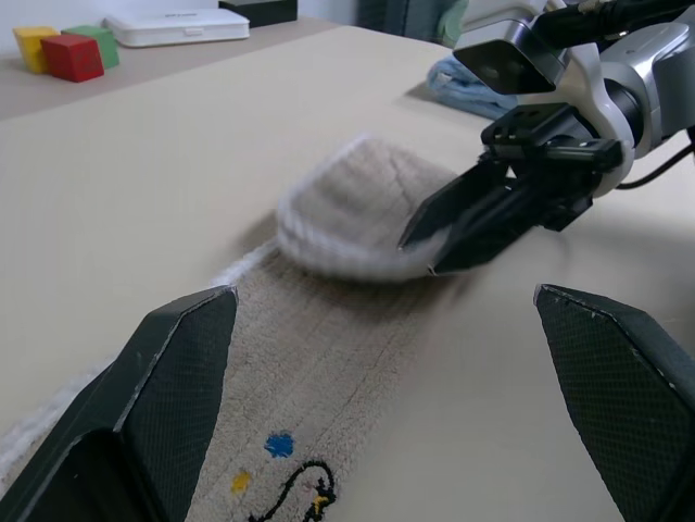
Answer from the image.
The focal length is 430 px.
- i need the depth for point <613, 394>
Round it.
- The depth is 0.07 metres.
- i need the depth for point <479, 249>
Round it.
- The depth is 0.20 metres.
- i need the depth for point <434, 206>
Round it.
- The depth is 0.23 metres.
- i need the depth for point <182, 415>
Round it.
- The depth is 0.07 metres.
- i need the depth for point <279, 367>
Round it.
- The depth is 0.19 metres.
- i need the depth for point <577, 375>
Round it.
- The depth is 0.08 metres.
